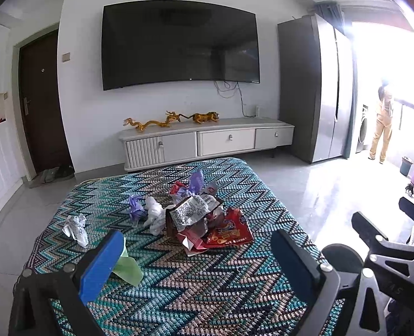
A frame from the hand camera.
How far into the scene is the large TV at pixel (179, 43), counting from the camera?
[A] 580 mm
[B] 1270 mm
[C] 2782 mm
B

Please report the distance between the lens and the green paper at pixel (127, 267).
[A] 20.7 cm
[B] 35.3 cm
A

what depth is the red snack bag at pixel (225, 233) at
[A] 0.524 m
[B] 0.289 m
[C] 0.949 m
B

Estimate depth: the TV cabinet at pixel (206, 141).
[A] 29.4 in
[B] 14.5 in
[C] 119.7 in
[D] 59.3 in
D

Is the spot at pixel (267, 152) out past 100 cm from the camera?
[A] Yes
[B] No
A

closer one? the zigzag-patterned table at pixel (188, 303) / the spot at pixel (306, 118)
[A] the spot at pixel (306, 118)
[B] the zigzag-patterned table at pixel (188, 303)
B

